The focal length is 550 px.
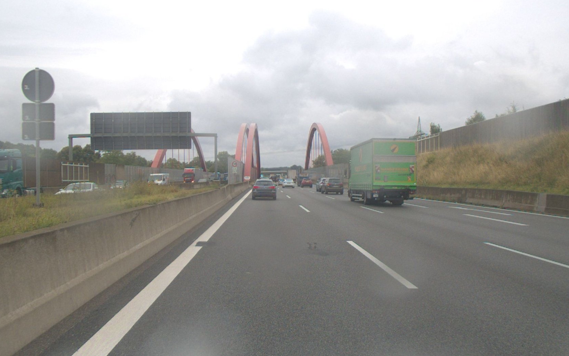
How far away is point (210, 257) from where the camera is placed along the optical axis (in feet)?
35.0

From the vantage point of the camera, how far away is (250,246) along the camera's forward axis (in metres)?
12.4

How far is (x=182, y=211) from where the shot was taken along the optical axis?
15114mm

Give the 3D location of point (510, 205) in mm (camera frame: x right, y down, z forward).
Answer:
(12978, 1502, 31827)

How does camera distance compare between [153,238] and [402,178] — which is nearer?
[153,238]

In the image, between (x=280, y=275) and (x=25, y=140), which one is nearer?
(x=280, y=275)

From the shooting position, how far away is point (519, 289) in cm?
799

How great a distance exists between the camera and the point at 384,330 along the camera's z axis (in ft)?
18.3

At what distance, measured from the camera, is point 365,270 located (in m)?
9.33

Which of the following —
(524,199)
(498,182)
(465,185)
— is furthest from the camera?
(465,185)

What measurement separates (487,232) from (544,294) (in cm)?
961

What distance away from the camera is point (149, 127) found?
76.8 meters

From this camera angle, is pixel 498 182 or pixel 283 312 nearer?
pixel 283 312

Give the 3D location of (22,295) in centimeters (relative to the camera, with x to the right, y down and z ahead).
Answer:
(-240, 103, 501)

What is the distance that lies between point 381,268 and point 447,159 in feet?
174

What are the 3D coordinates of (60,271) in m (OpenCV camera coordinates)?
(-2.44, 0.97, 5.96)

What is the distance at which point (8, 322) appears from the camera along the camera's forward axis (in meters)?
4.62

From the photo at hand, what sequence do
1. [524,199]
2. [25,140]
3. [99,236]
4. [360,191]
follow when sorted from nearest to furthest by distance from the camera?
[99,236] < [25,140] < [524,199] < [360,191]

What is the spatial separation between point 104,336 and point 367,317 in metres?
2.81

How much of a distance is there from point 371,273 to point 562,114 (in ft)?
129

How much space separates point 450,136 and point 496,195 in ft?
116

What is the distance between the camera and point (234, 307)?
6658 millimetres

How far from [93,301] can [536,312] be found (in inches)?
210
